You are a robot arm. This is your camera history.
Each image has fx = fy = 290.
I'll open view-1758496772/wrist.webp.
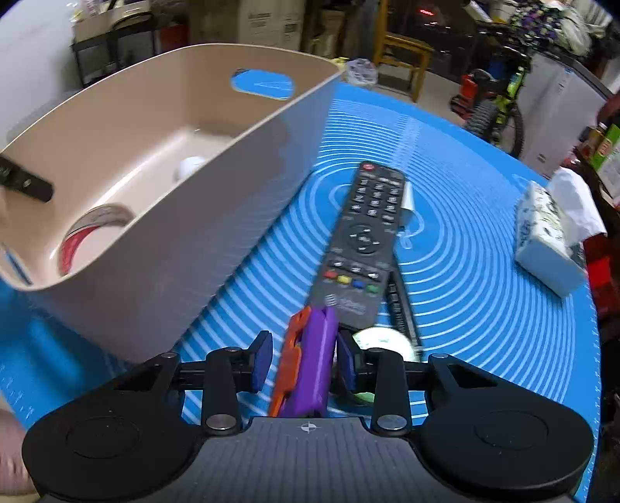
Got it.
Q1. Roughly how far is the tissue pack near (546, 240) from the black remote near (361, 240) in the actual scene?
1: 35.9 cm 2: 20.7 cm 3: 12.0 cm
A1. 2

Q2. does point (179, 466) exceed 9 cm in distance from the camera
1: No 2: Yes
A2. 1

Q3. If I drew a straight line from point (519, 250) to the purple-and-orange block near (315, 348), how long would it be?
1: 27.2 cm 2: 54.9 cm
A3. 1

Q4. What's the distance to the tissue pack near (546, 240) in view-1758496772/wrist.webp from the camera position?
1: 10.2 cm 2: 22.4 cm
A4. 2

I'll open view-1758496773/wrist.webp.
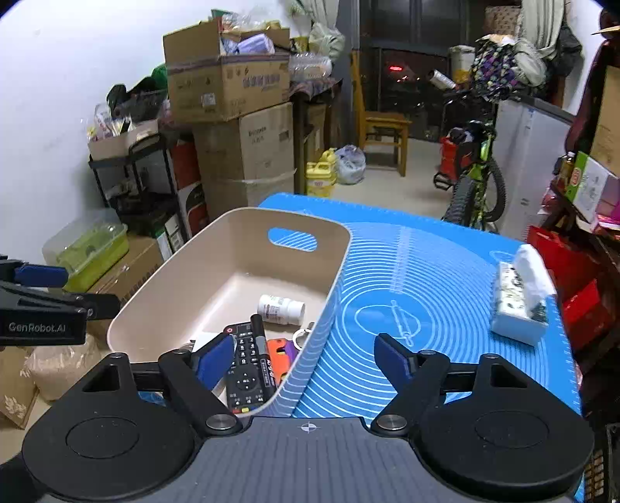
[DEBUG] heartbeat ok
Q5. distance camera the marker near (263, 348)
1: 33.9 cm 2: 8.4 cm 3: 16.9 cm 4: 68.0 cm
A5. 1

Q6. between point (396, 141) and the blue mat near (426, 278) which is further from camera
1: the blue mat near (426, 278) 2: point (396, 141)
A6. 2

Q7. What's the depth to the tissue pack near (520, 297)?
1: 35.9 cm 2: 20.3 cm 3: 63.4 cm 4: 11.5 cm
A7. 1

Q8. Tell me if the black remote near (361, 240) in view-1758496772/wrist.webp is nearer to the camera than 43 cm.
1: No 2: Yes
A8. 2

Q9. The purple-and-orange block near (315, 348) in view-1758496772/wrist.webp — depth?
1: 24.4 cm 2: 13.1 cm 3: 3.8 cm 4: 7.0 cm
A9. 2

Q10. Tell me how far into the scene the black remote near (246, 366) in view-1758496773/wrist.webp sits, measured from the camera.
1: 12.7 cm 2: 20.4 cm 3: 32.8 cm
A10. 3

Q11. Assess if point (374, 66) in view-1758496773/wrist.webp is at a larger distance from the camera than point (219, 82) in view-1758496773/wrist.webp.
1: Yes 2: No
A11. 1

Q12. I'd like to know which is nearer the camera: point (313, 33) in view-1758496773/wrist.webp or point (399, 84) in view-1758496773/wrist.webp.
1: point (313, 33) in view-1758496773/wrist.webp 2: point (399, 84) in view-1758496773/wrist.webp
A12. 1

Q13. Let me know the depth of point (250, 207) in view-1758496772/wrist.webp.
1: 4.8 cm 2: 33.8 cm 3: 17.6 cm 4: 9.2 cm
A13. 3

